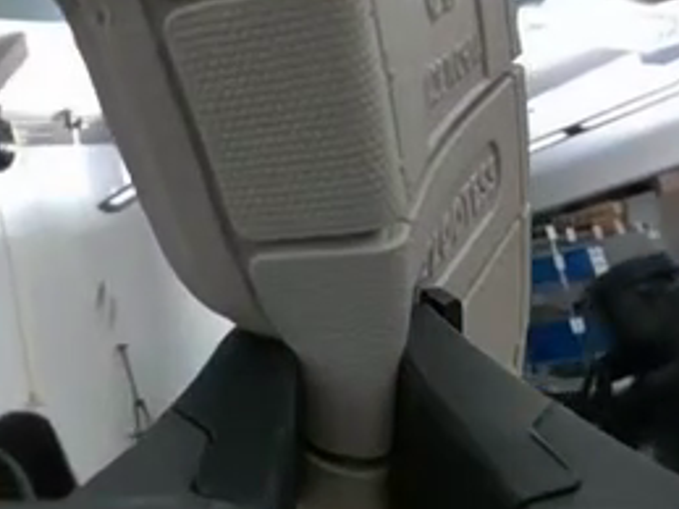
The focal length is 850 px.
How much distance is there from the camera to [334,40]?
0.072 metres

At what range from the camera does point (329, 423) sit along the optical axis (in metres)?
0.088

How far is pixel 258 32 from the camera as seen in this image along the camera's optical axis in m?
0.072

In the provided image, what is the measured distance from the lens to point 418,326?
0.095 metres

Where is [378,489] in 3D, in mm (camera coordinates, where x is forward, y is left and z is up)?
(91, -4, -24)

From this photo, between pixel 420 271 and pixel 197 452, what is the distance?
1.36 inches

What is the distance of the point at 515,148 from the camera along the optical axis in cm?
13.1

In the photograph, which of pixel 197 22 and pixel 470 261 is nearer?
pixel 197 22

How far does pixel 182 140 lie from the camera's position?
78 millimetres

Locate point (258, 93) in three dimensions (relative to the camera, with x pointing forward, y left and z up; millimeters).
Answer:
(74, 7, 14)

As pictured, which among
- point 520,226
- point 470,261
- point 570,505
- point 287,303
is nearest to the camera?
point 570,505

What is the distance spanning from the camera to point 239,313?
0.086 m

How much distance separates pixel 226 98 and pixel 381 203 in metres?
0.017

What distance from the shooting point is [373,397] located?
3.42 inches

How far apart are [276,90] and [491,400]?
1.33 inches

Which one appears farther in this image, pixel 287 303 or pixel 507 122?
pixel 507 122

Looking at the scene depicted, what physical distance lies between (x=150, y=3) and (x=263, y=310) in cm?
3.2

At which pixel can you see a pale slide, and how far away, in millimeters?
[287,3], 71 millimeters
